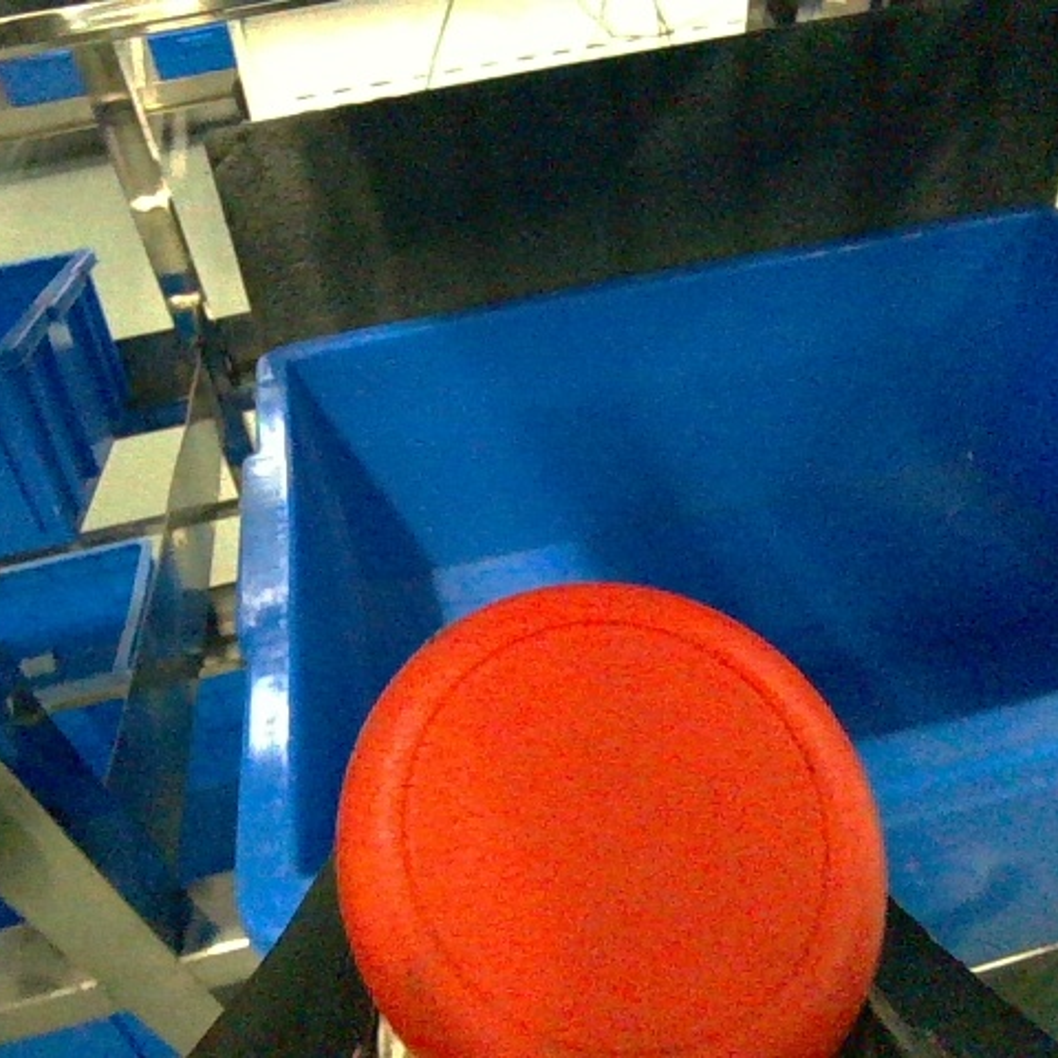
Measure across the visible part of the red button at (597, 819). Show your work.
True size ~ 3.9 cm
Endpoints: (338, 819), (878, 819)
Size in pixels = 878 - 338 = 540 px
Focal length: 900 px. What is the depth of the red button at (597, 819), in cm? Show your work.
Depth = focal length * true size / size in pixels = 900 * 3.9 / 540 = 6.5 cm
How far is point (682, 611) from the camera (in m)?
0.069
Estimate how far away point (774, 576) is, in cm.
53.4
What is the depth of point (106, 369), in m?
0.888
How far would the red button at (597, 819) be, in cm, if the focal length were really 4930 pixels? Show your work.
Depth = focal length * true size / size in pixels = 4930 * 3.9 / 540 = 35.6 cm
